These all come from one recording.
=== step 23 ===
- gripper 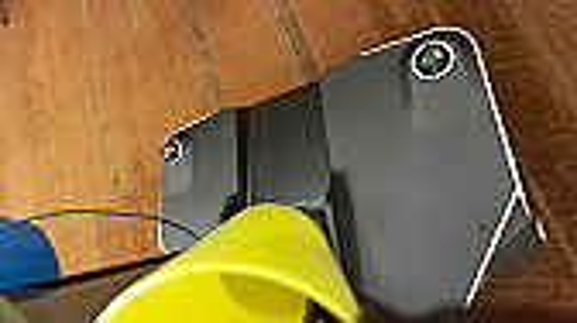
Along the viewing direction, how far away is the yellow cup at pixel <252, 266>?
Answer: 3.7 inches
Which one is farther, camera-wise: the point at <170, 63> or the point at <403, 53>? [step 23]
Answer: the point at <170, 63>
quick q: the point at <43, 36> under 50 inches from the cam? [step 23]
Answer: no
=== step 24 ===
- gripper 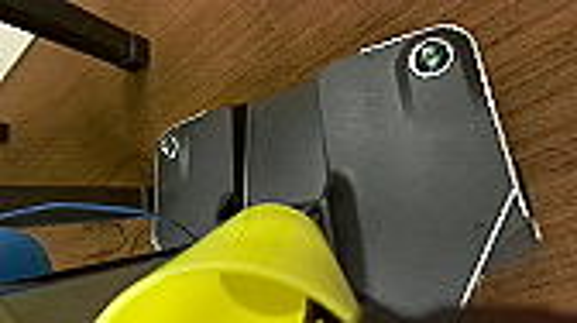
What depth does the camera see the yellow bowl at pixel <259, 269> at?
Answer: 3.5 inches
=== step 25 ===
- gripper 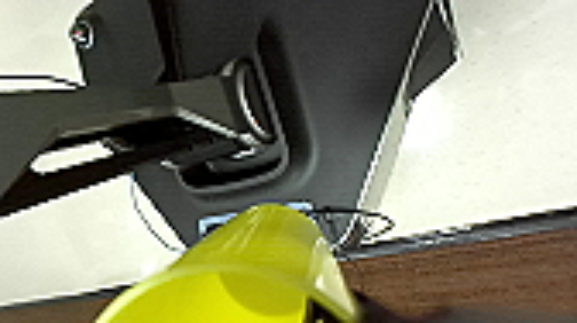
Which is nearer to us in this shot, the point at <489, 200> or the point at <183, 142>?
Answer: the point at <183, 142>
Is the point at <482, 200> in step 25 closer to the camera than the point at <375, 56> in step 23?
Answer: no
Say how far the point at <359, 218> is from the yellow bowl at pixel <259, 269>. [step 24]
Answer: 14.9 inches
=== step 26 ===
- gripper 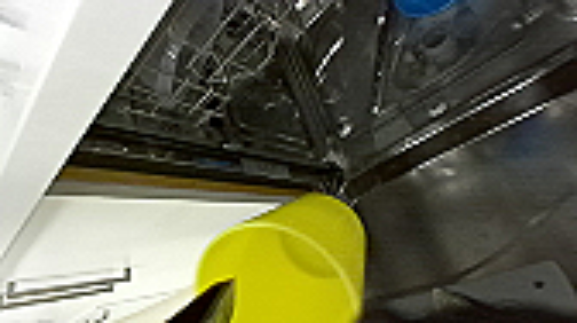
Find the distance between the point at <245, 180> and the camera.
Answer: 23.4 inches
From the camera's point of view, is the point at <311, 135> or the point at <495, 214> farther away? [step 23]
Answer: the point at <311, 135>
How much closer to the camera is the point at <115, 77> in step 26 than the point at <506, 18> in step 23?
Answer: 16.4 inches
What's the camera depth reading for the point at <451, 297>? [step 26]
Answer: 4.2 inches
